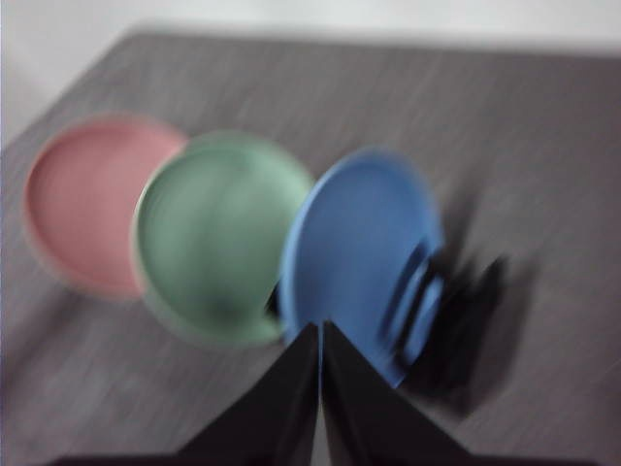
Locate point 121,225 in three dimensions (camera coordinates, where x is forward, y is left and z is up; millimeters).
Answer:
(486, 217, 7)

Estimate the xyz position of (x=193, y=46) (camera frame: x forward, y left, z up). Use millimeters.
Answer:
(847, 240, 358)

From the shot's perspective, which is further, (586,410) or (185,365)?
(185,365)

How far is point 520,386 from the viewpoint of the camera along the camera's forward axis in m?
0.369

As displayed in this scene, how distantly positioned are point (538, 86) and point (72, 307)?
64.1cm

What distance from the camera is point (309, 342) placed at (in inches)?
4.20

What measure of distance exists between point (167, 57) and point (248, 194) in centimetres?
54.6

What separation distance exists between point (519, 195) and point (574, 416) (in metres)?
0.221

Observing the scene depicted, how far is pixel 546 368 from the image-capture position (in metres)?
0.371

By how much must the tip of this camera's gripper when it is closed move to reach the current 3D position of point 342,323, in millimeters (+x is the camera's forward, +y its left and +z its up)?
(226, -18, -44)

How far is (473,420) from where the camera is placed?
36.3 cm

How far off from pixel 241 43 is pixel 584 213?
637 mm

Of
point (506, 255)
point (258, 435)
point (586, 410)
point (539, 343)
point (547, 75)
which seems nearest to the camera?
point (258, 435)

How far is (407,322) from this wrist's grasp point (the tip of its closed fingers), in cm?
28.0

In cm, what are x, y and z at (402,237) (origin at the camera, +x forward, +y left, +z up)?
(39.0, -7.5, -0.5)

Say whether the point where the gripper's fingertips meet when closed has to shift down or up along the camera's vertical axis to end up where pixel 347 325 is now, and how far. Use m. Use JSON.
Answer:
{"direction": "down", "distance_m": 0.047}

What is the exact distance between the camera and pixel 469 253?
17.57 inches

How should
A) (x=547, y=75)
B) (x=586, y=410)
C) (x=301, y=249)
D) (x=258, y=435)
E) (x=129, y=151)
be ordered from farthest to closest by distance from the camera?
(x=547, y=75), (x=129, y=151), (x=586, y=410), (x=301, y=249), (x=258, y=435)

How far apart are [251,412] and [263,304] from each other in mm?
355

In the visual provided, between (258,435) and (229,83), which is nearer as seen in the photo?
(258,435)

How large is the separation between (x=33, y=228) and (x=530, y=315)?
476mm

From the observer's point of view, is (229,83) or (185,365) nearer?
(185,365)

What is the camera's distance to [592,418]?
13.49 inches

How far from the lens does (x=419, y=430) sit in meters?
0.071

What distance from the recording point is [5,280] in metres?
0.603

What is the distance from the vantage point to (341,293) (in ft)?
1.133

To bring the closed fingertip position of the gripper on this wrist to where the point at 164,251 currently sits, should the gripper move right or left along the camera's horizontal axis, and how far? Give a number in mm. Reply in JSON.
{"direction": "left", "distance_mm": 134}
